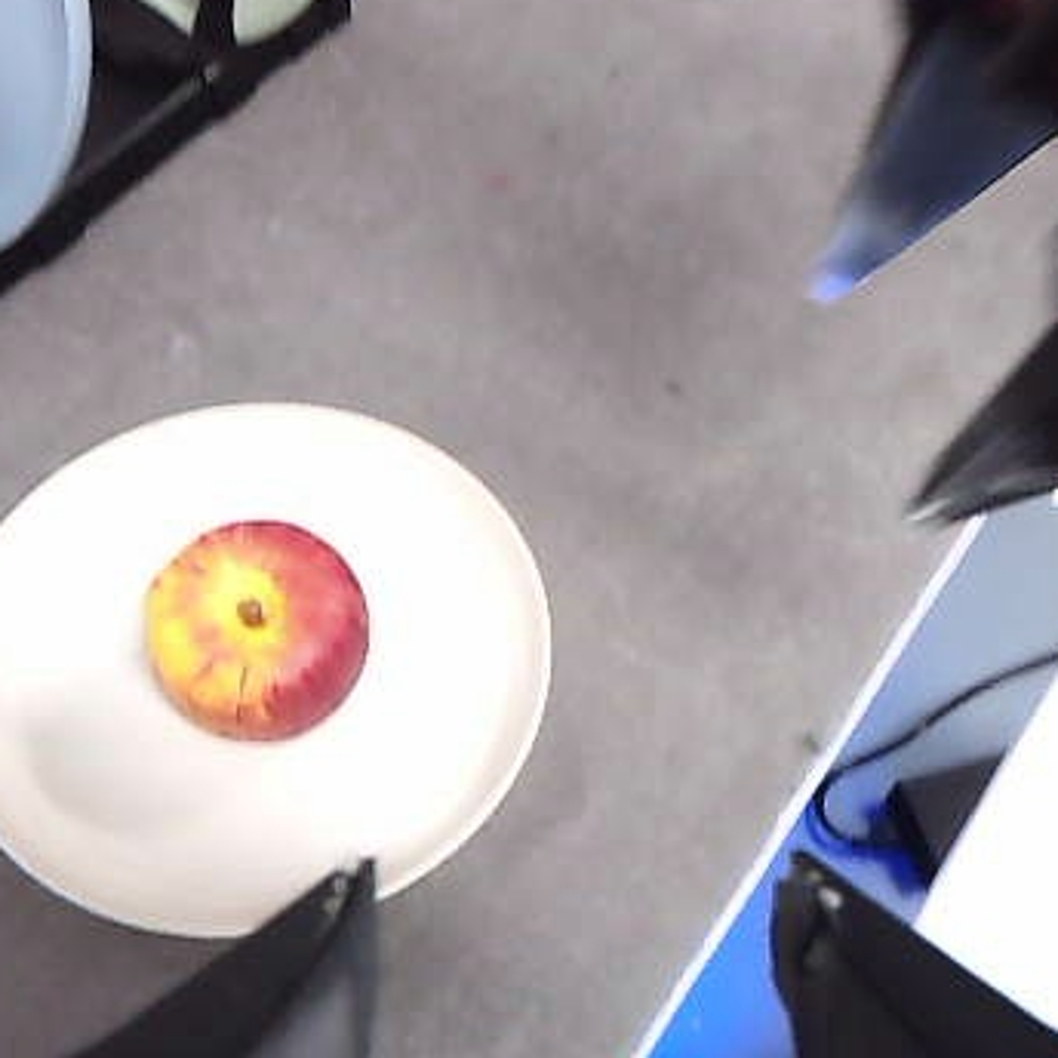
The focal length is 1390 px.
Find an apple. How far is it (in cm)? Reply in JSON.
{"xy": [259, 625], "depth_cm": 45.7}
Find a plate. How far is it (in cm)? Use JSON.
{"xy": [164, 825], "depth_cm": 46.0}
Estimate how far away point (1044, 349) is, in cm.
31.5
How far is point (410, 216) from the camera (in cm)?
59.8
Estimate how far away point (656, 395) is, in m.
0.560
